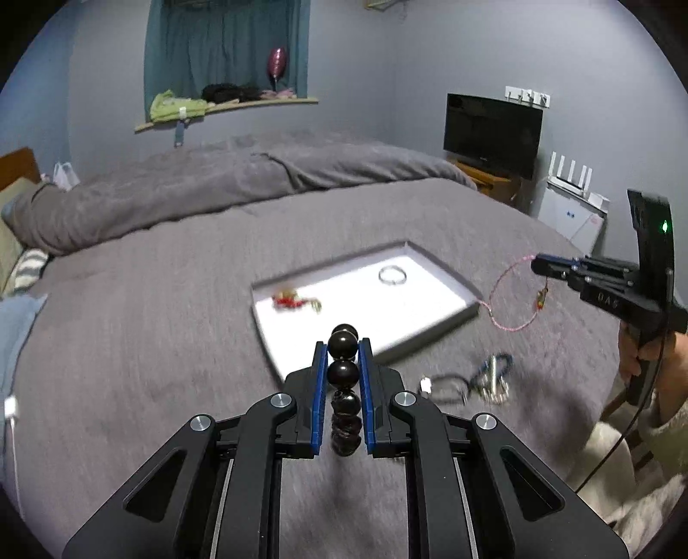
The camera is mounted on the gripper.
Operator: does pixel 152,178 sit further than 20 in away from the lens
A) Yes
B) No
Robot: A
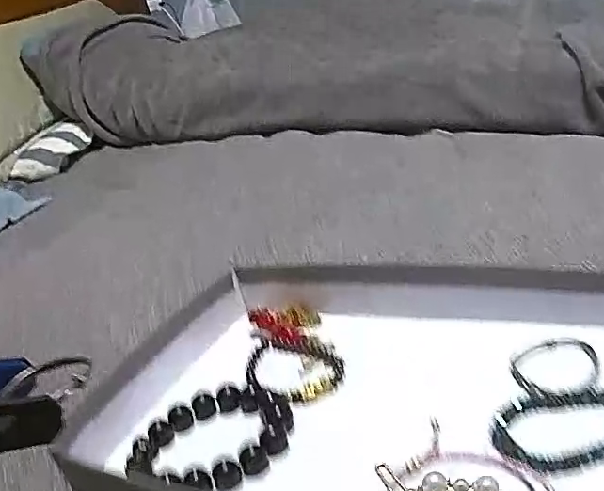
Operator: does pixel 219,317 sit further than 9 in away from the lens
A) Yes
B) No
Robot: A
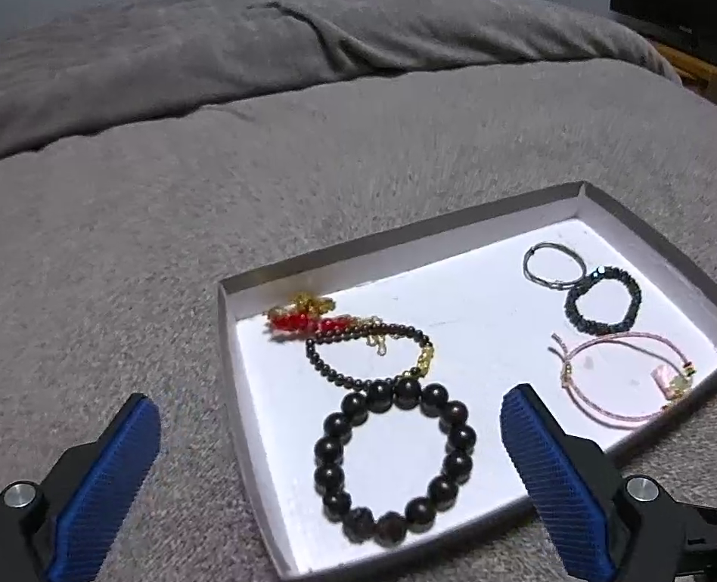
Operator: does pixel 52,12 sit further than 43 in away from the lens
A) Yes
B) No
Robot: A
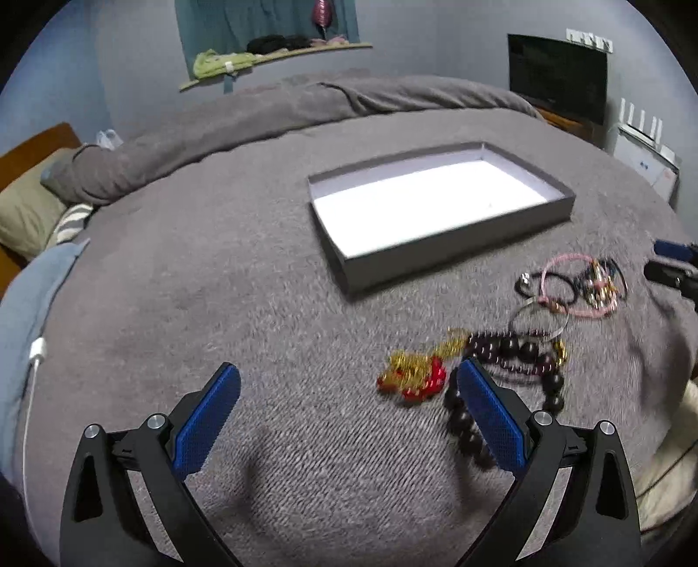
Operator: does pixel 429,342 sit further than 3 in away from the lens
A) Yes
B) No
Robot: A
